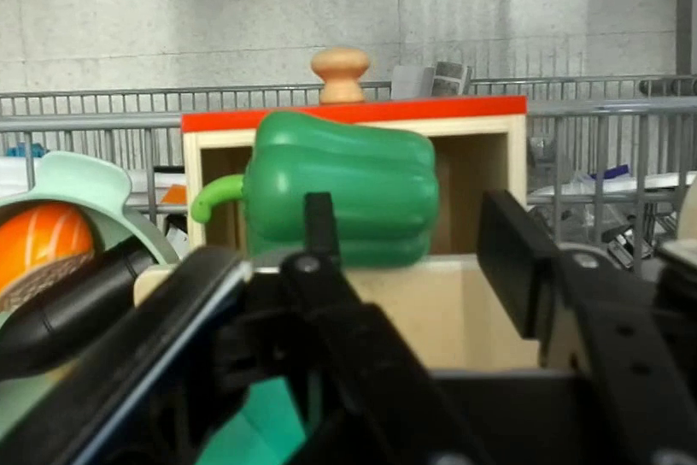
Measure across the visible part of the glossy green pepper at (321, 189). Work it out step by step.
Physical size: about 6.6 cm
Edges: (220, 177), (437, 203)
Size in pixels = sqrt((437 - 220)^2 + (203 - 177)^2) = 219 px
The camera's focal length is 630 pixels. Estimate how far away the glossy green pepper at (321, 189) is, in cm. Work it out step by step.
Depth = focal length * physical size / size in pixels = 630 * 6.6 / 219 = 19.0 cm
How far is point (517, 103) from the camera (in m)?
0.204
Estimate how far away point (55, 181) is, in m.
0.252
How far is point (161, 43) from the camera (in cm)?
98.8
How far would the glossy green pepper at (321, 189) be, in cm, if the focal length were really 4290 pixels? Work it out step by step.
Depth = focal length * physical size / size in pixels = 4290 * 6.6 / 219 = 129.3 cm
